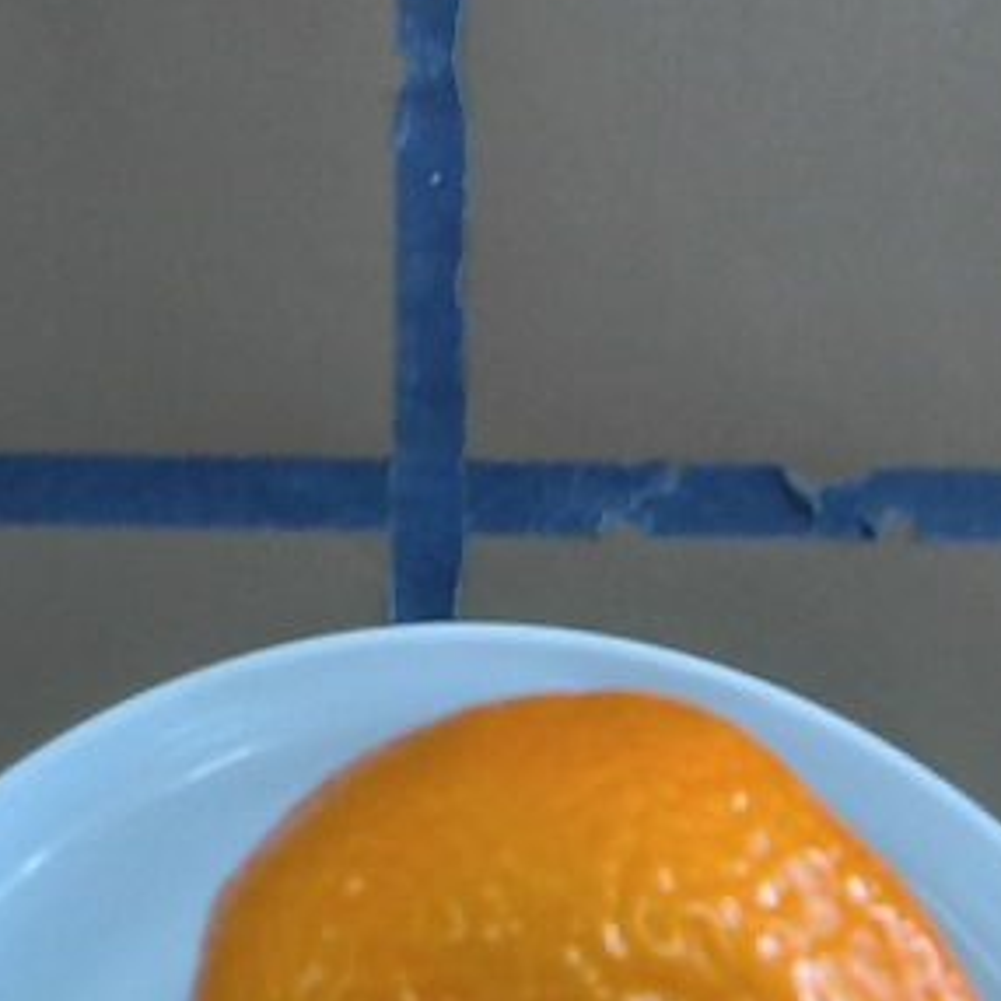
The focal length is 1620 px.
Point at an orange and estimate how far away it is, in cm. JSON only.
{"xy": [568, 908], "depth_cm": 14.0}
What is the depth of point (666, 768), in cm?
15.4
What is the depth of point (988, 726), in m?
0.209
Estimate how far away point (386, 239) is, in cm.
22.6
